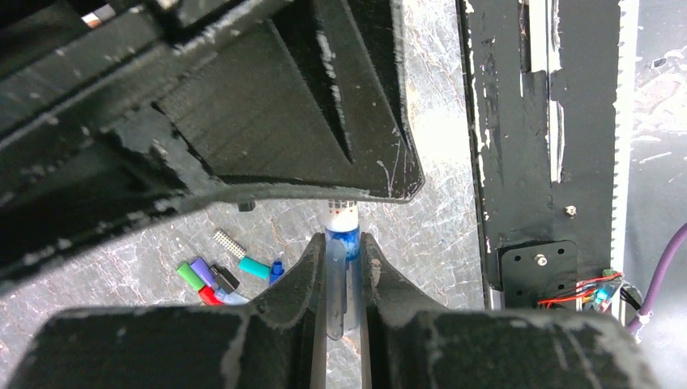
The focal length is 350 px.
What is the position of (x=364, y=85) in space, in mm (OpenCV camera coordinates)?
(4, -30, 95)

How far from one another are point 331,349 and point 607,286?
0.285 m

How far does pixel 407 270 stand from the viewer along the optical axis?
0.350m

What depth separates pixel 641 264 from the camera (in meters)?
0.336

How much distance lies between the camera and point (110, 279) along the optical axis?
1.200ft

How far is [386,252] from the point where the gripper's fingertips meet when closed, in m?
0.202

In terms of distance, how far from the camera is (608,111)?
0.289m

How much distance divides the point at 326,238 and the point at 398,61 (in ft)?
0.209

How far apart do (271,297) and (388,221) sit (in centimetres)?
25.6

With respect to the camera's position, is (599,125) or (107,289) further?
(107,289)

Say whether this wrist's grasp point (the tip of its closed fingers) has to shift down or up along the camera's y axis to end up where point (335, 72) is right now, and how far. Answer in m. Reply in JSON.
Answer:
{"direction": "up", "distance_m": 0.047}

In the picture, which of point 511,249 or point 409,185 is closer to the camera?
point 409,185

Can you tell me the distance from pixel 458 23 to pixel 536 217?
18.6 centimetres

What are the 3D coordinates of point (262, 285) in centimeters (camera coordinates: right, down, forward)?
(-8.9, 9.3, 36.2)

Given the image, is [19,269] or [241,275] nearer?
[19,269]

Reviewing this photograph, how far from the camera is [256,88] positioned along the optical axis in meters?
0.076

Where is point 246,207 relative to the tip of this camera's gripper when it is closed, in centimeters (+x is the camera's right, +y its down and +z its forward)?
(-9.2, -0.7, 17.2)

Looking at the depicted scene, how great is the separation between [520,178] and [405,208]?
10.6 centimetres

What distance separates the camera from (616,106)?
0.287 meters

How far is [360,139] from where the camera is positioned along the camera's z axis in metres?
0.099

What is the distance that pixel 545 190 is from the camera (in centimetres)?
31.4

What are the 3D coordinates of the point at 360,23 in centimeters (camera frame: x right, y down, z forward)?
(0.3, -4.3, 8.7)

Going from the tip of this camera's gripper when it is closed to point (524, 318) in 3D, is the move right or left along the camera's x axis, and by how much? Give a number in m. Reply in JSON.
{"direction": "right", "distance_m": 0.019}

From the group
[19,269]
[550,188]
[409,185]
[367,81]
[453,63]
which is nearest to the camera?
[19,269]

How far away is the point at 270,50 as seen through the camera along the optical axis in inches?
2.98

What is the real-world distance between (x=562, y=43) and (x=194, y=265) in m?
0.382

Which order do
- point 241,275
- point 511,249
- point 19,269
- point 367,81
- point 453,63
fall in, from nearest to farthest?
point 19,269 < point 367,81 < point 453,63 < point 511,249 < point 241,275
